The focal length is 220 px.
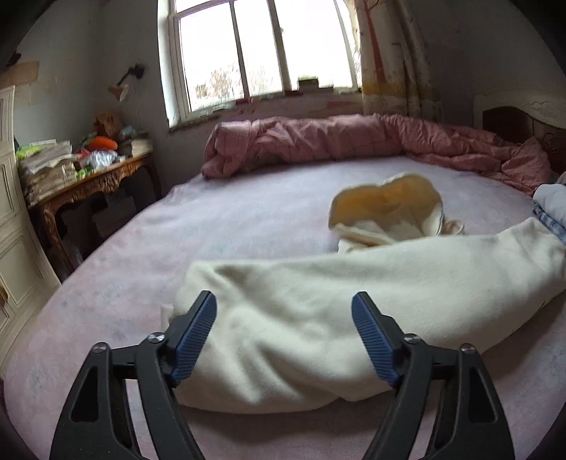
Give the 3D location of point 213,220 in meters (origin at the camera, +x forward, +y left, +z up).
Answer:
(0.487, 0.157, 0.036)

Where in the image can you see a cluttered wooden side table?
(82,183)

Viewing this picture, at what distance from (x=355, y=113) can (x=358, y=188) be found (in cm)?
104.2

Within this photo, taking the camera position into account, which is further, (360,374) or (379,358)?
(360,374)

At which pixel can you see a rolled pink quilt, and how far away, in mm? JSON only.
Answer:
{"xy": [353, 145], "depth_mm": 880}

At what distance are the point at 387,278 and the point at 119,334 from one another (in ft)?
1.02

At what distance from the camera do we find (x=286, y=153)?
0.88m

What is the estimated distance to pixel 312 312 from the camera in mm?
172

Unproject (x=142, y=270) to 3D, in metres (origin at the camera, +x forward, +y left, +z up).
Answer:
(0.329, 0.250, -0.062)

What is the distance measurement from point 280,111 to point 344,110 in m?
0.37

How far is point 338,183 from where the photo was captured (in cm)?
61.3

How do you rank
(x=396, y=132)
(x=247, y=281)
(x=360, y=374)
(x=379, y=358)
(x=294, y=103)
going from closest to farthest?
1. (x=379, y=358)
2. (x=360, y=374)
3. (x=247, y=281)
4. (x=396, y=132)
5. (x=294, y=103)

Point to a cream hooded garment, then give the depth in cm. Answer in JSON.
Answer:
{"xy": [336, 311], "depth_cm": 16.4}

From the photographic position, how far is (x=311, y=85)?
106.1cm

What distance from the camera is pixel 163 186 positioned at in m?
1.32

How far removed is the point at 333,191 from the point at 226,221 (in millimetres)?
284

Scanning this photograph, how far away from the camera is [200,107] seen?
1262 millimetres

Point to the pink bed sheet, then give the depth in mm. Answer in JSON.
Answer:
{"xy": [230, 226], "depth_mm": 446}

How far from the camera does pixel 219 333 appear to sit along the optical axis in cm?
16.7

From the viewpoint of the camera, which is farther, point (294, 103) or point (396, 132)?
point (294, 103)

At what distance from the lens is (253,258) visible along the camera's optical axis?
0.33 metres
